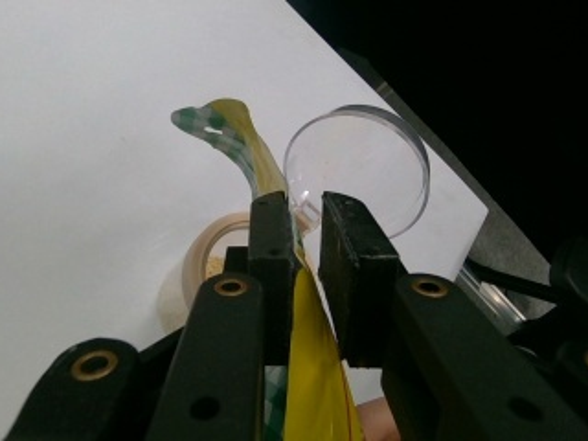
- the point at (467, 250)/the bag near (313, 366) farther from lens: the point at (467, 250)
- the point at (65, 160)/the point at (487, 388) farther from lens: the point at (65, 160)
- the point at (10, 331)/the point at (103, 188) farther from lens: the point at (103, 188)
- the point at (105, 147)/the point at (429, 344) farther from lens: the point at (105, 147)
